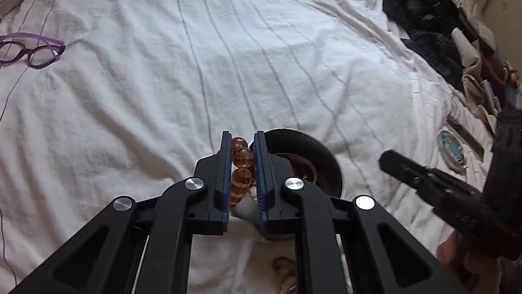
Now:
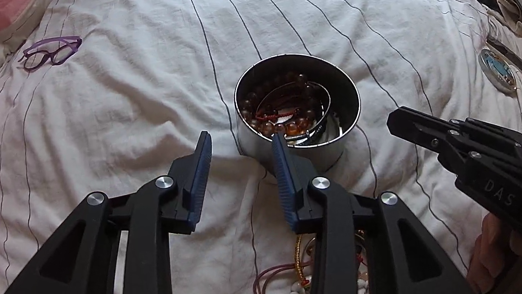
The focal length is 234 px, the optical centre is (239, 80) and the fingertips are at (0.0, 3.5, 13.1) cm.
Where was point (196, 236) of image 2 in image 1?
[196, 287]
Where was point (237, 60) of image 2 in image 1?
[231, 118]
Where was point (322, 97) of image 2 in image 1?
[310, 174]
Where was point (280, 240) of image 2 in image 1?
[265, 289]
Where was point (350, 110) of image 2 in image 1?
[333, 186]
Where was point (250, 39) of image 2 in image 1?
[243, 96]
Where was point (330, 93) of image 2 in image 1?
[316, 170]
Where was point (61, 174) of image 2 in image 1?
[43, 210]
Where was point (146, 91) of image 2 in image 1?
[145, 139]
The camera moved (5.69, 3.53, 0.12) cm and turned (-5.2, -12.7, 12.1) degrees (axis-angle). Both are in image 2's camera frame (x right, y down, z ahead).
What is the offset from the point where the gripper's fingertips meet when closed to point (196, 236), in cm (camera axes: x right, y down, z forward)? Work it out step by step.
Same point in image 1: (196, 287)
Lens distortion: too large to triangulate
Estimated depth: about 13.3 cm
Right of the camera: about -3.0 cm
Down from the camera: about 10.8 cm
From the fingertips = (right, down, depth) - fingertips = (-3.0, 10.8, 13.3) - (0.0, 3.5, 13.1) = (-3.0, 7.3, 0.2) cm
If I closed now, would that point be between the fingertips? no
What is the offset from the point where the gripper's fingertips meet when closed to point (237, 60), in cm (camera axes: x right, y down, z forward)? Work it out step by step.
Same point in image 1: (231, 118)
Lens distortion: small
Without the rotation = (231, 118) rotated by (5.2, 12.7, -12.1) degrees = (289, 92)
Shift in x = 289 - 237 = 52 px
Pixels from centre = 289 - 239 = 50 px
Depth = (focal length * move right - pixels from centre * move ahead) / shift = (234 * 5.69 - 50 * 0.12) / 52 = (1331.46 - 6) / 52 = 1325.46 / 52 = 25.5 cm
Right of the camera = (x - centre x) * depth / focal length = (237 - 239) * 25.5 / 234 = -0.2 cm
Down from the camera = (y - centre y) * depth / focal length = (60 - 80) * 25.5 / 234 = -2.2 cm
From the fingertips = (right, down, depth) - fingertips = (-0.2, -2.2, 25.5) - (0.0, 3.5, 13.1) = (-0.2, -5.7, 12.4) cm
If I closed now, would that point be between the fingertips? no
